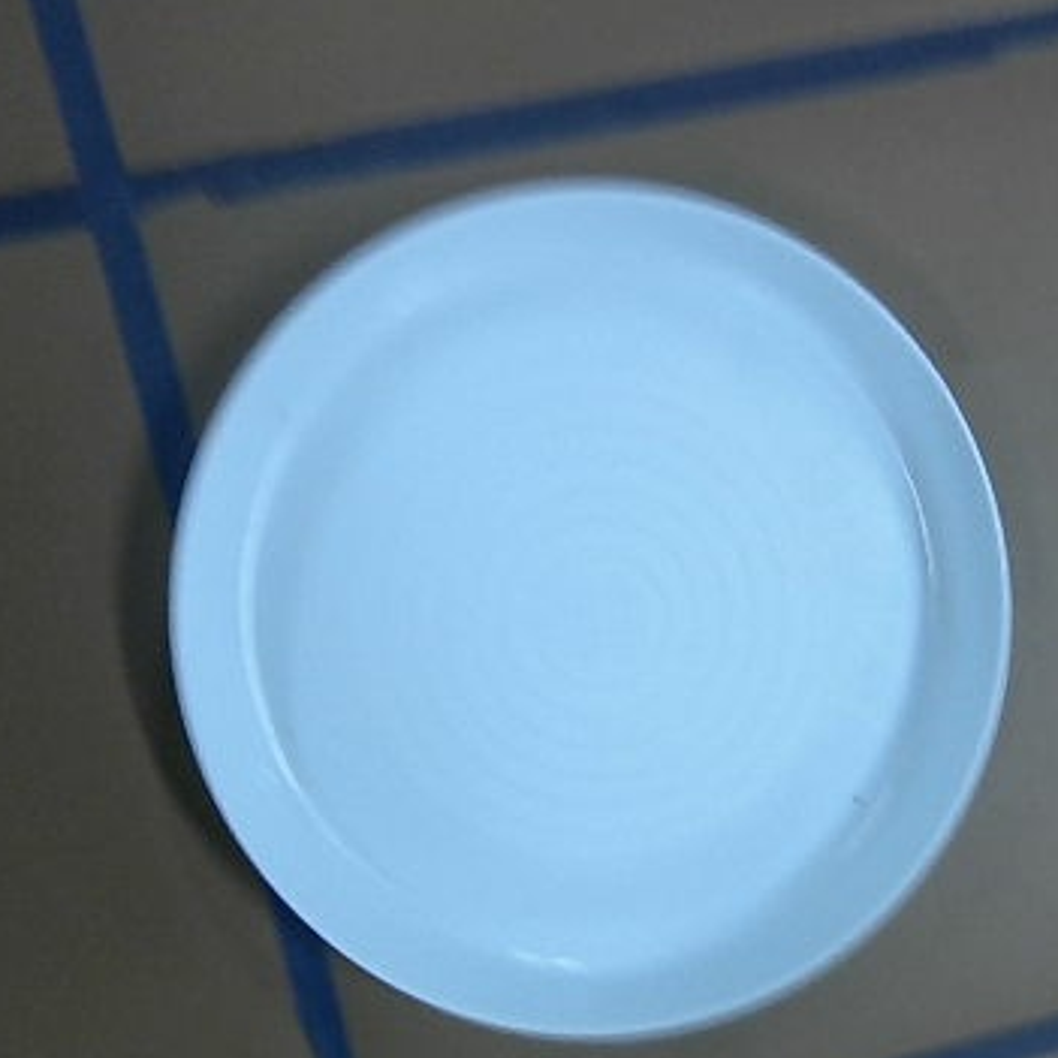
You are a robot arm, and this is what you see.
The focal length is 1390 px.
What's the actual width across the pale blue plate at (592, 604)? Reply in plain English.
Close to 19.6 centimetres.
